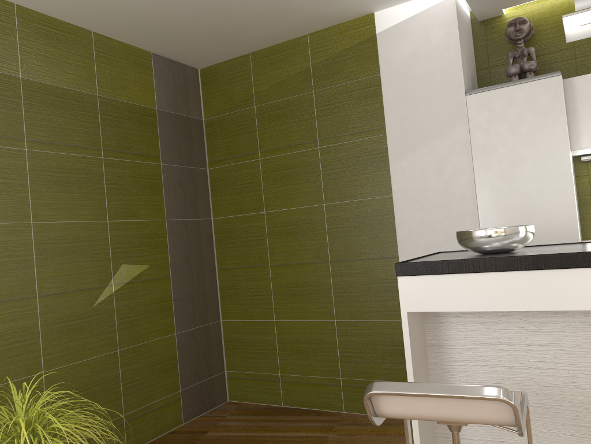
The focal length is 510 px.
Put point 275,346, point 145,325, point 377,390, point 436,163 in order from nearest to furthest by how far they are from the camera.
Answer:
point 377,390 → point 436,163 → point 145,325 → point 275,346

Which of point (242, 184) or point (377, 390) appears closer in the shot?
point (377, 390)

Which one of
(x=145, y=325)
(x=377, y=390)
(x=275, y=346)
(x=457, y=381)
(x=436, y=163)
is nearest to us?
(x=377, y=390)

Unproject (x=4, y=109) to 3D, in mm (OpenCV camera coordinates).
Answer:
(-1596, -617, 2811)

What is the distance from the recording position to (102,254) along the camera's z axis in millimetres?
3269

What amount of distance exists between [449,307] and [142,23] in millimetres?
2653

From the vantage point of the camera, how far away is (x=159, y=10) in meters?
3.17

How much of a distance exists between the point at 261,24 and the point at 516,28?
1667 mm

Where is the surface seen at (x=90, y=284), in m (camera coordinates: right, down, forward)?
(-1.27, 0.39, 3.17)

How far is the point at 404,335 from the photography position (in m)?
2.03

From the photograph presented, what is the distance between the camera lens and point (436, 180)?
330 centimetres

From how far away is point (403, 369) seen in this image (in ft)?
11.3

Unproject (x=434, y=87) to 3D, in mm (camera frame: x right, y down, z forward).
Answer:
(897, -867, 3295)

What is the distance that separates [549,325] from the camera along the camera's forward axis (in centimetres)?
195

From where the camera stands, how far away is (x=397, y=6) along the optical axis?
3410mm

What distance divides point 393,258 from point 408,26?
1.54m

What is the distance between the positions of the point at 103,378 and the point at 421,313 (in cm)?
208

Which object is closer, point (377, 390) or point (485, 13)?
point (377, 390)

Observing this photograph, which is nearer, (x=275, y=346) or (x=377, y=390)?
(x=377, y=390)

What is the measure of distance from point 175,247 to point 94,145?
96cm

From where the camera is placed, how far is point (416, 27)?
3.35 metres

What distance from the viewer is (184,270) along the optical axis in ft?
12.8

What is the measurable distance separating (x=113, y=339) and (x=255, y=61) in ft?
7.50
